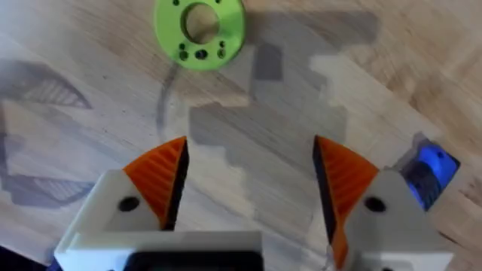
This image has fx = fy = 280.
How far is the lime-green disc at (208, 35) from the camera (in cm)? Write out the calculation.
Real size ≈ 8.6 cm
Edge pixels: (156, 35), (244, 35)
Size in the image = 244 - 156 = 88 px
Distance = focal length * real size / size in the image = 280 * 8.6 / 88 = 27.4 cm
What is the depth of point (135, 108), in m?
0.311
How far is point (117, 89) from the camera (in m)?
0.304
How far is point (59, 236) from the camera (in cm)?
36.6
